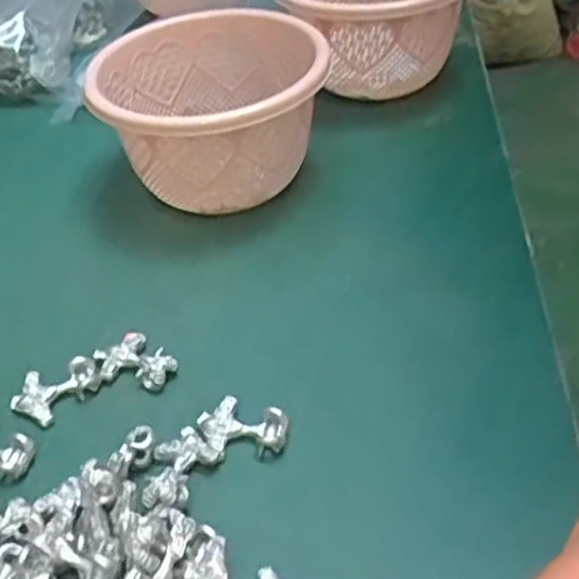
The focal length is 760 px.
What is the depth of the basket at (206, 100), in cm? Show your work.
Endpoints: (83, 83), (324, 83)
Actual span ≈ 15.6 cm
Apparent span = 324 − 83 = 241 px
Distance from the camera = focal length × actual span / apparent span = 760 × 15.6 / 241 = 49.2 cm
